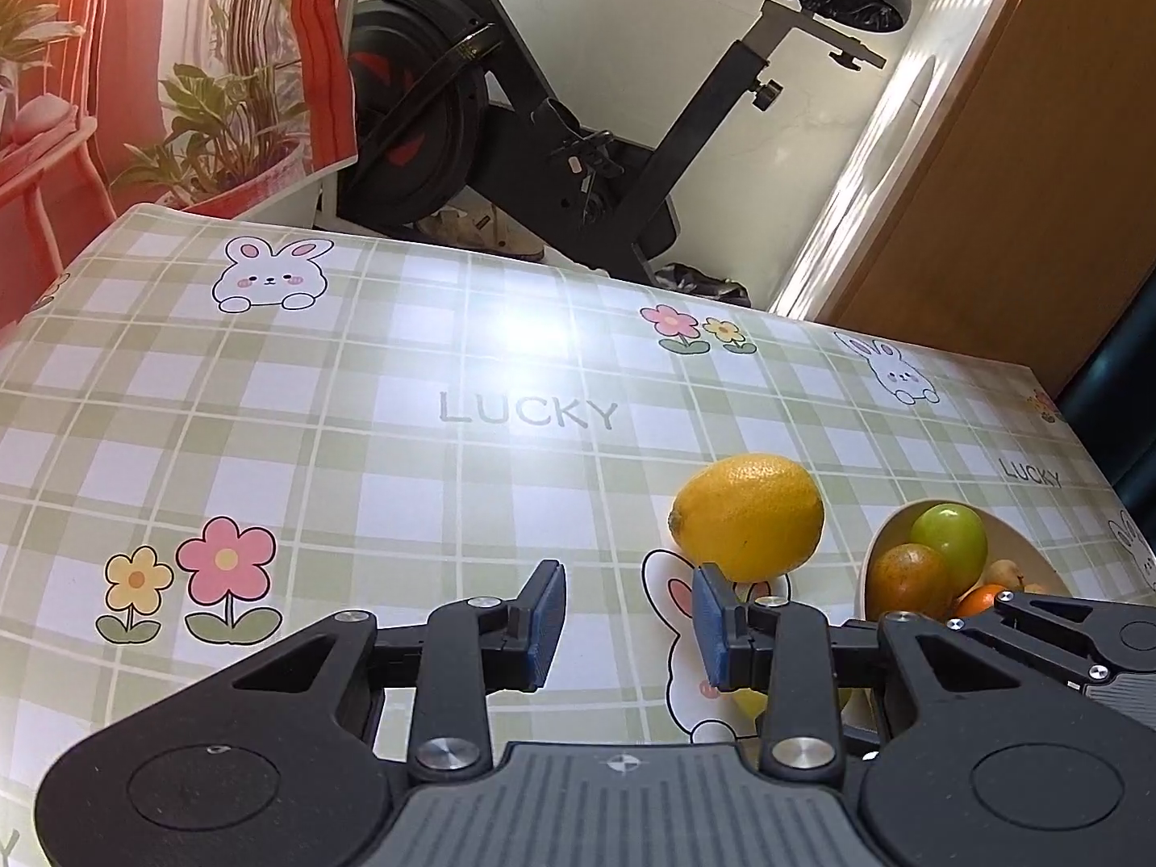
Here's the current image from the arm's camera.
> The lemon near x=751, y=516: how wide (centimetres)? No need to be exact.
6 centimetres
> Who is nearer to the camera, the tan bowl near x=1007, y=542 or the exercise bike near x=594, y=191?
the tan bowl
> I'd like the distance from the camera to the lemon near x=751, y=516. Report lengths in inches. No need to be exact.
9 inches
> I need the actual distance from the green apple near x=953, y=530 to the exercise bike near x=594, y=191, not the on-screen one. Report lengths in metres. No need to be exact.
0.85 metres
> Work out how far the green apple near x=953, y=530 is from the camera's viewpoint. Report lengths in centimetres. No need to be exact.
26 centimetres
